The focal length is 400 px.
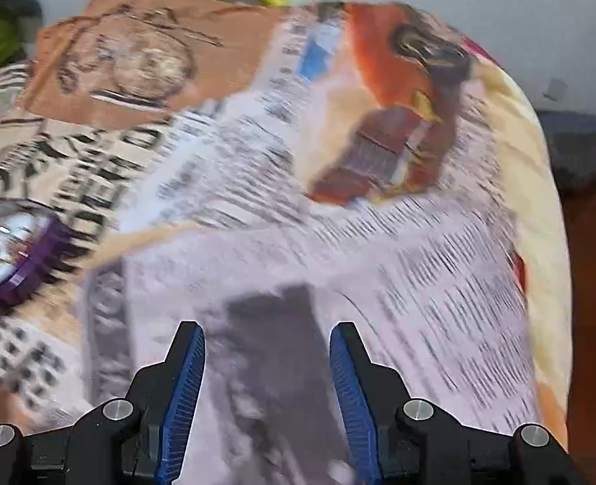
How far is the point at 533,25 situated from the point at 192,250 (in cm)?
146.0

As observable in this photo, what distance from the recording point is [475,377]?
0.222 metres

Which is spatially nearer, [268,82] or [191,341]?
[191,341]

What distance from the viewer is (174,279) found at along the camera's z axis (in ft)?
0.765

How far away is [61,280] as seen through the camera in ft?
0.864

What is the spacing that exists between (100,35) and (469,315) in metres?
0.620

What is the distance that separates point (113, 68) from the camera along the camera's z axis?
510 millimetres

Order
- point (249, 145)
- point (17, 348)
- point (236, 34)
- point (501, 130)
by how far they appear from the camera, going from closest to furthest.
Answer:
point (17, 348), point (249, 145), point (501, 130), point (236, 34)

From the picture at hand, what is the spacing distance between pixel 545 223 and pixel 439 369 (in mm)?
280

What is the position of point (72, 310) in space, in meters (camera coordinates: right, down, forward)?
(-0.135, 0.042, 0.211)

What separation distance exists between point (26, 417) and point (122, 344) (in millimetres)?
72

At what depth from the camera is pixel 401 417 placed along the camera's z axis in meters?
0.076

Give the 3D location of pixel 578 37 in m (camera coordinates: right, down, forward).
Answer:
(1.057, -0.736, 1.060)

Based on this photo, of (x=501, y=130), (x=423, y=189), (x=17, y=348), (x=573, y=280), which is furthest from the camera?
(x=573, y=280)

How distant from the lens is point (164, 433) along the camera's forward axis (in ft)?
0.224

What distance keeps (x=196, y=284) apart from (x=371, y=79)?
0.432m

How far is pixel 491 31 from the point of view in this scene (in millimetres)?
1151

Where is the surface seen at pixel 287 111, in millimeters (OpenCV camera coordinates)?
(-9, -138, 408)

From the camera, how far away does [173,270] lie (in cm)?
23.6

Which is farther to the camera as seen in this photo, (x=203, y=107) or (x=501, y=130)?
(x=501, y=130)

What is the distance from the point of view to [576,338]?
92.0 cm

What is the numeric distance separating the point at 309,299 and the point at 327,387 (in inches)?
2.25

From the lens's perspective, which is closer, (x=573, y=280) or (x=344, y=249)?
(x=344, y=249)
